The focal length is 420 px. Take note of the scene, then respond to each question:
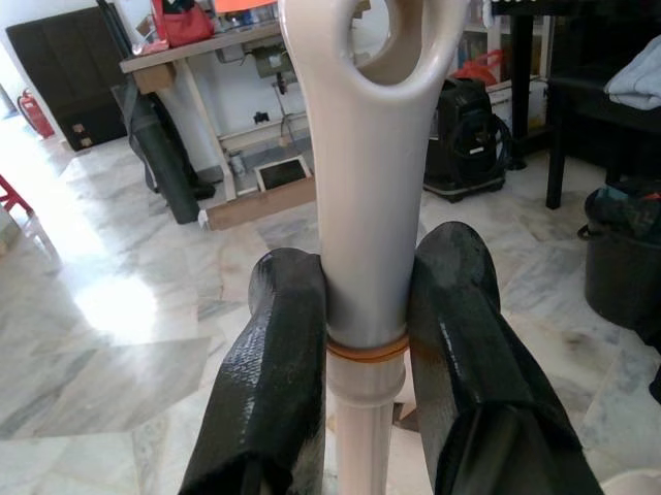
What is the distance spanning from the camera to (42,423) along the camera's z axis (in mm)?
1136

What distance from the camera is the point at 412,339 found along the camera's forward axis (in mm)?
90

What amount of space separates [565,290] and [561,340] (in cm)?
18.8

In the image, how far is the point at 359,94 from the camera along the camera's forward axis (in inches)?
2.52

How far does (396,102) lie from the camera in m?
0.066

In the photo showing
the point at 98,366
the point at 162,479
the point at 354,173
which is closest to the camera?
the point at 354,173

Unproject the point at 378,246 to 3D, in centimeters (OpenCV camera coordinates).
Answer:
(0.9, 0.0, 8.4)

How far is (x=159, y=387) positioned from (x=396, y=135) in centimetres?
126.1

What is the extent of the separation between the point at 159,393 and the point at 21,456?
0.353m

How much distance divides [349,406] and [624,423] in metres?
0.971

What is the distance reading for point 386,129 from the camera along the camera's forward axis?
6.9 cm

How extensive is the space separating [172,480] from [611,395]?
0.965 meters

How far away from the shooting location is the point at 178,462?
3.139ft

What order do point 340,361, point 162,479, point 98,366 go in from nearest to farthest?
point 340,361
point 162,479
point 98,366

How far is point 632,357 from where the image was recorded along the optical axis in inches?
37.05

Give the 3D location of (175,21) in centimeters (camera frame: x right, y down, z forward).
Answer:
(-58.9, -82.3, 152.8)

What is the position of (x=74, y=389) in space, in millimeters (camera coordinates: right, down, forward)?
(-761, 419, 1216)

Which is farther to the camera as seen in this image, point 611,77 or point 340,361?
point 611,77

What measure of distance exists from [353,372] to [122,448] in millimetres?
1154

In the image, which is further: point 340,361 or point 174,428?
point 174,428

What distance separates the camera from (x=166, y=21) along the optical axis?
1519 millimetres

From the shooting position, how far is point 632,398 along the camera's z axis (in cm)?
87.0
